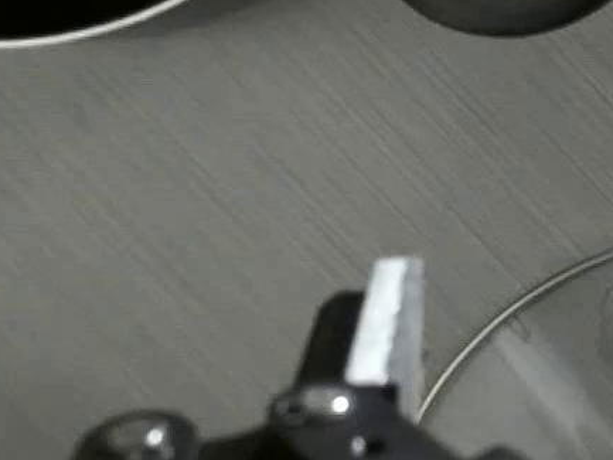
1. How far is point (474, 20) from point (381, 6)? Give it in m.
About 0.120 meters.
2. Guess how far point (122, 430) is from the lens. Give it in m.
About 0.115 meters.
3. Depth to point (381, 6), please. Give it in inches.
About 14.3 inches.
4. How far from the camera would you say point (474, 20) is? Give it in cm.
About 24.7 centimeters.
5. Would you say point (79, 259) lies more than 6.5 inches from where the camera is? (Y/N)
Y.
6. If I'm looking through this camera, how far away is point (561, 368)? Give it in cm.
About 36.8 centimeters.
